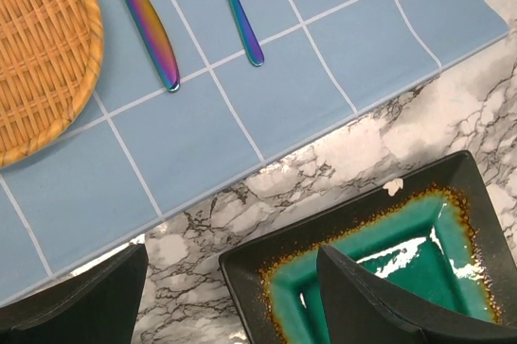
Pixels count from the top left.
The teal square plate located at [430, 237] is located 0.202 metres from the end effector's fingertips.
